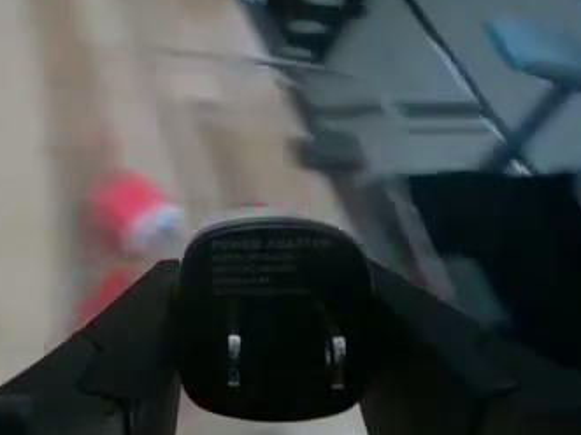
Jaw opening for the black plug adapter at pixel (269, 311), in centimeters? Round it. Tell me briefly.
The real width of the black plug adapter at pixel (269, 311) is roughly 3 cm.
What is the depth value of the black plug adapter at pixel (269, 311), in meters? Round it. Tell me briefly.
The z-distance from the camera to the black plug adapter at pixel (269, 311) is 0.08 m.
